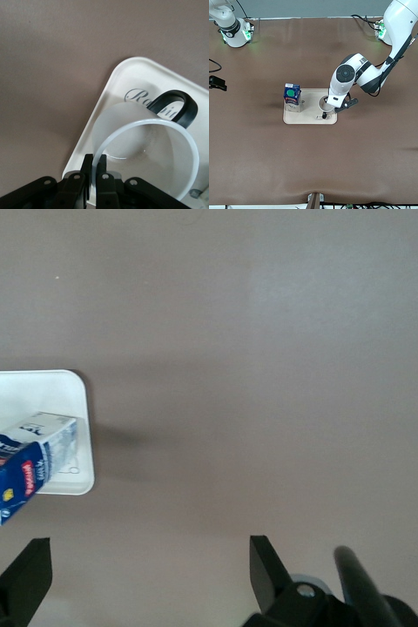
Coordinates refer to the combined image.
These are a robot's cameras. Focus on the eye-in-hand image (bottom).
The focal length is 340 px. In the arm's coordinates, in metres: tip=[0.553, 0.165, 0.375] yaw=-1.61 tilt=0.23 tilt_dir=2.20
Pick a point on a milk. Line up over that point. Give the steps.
Milk: pixel (10, 471)
Where the gripper would land: (206, 396)
Error right in the picture ≈ -0.218 m
Error up in the picture ≈ -0.059 m
Picture right, in the arm's axes = (cos(yaw), sin(yaw)) = (cos(-1.61), sin(-1.61)) = (-0.039, -0.999)
Picture up, in the arm's axes = (-sin(yaw), cos(yaw)) = (0.999, -0.039)
Move = error right × picture right + error up × picture up = -0.218 × (-0.039, -0.999) + (-0.059) × (0.999, -0.039) = (-0.050, 0.220) m
Goal = tip + move = (0.553, 0.165) + (-0.050, 0.220) = (0.503, 0.385) m
Length of the move = √((-0.050)² + 0.220²) = 0.226 m
Lined up to begin with (within 0.02 m)? 0.226 ≥ 0.02, so no
